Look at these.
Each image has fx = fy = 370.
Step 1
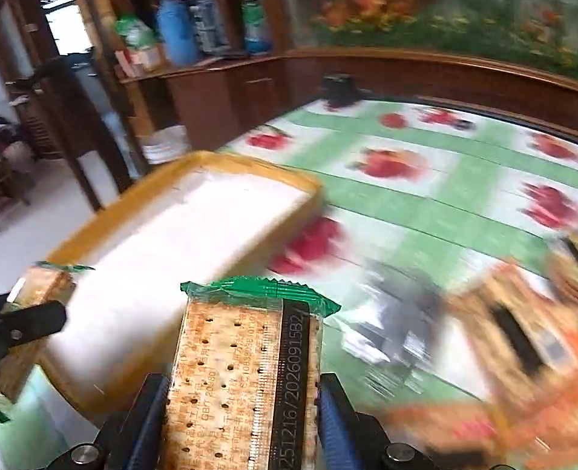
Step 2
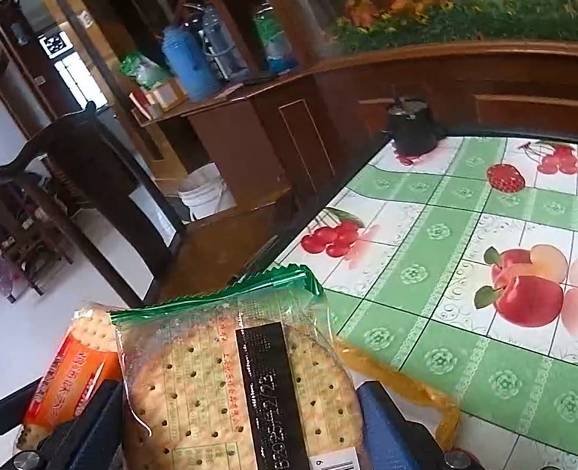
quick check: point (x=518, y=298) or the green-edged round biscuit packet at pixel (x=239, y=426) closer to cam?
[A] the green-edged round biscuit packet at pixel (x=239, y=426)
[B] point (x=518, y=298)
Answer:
A
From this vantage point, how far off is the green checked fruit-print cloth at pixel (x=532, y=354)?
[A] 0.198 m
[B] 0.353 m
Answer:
A
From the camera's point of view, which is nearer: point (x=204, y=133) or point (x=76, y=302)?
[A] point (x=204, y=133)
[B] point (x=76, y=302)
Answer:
A
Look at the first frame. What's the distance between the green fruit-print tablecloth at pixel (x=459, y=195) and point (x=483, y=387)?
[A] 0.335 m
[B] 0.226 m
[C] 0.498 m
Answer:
B
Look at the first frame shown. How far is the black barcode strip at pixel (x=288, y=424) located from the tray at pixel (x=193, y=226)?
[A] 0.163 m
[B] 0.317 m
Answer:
B
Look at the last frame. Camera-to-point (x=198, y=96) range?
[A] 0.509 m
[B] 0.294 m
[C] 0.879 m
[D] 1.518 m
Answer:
D
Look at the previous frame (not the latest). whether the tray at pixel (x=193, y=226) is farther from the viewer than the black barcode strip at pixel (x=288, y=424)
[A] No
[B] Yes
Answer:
B
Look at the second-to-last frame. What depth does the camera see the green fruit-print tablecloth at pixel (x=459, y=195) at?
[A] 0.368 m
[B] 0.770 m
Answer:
A
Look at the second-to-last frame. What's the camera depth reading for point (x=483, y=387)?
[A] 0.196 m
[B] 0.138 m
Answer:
A
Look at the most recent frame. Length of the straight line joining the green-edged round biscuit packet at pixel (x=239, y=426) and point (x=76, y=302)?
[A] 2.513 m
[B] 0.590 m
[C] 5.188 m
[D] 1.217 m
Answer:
A
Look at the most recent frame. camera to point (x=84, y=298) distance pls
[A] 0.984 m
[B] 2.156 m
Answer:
B
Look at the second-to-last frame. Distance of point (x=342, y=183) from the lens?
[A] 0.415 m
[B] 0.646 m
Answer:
A
